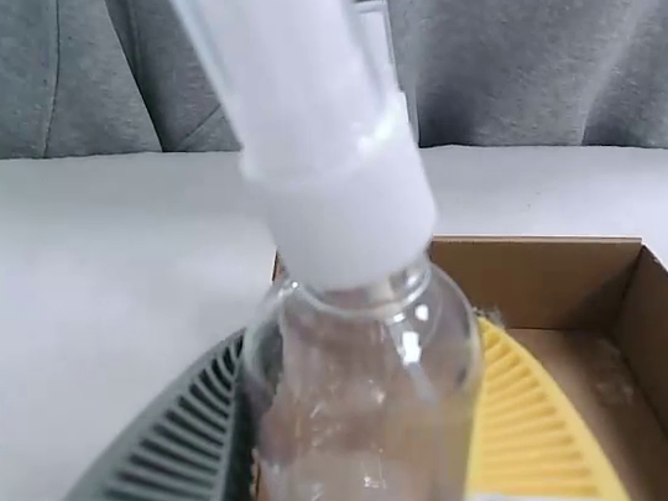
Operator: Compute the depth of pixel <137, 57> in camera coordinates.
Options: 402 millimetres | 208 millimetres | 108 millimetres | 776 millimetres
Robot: 402 millimetres
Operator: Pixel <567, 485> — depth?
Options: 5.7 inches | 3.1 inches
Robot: 3.1 inches
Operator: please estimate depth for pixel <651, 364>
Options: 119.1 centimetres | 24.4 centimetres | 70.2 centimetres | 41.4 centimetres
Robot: 24.4 centimetres
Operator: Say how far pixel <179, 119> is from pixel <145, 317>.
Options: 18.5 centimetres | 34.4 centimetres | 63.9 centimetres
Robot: 18.5 centimetres
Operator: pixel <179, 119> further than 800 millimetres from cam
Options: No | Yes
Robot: No
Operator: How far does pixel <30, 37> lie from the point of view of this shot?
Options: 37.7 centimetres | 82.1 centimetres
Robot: 37.7 centimetres
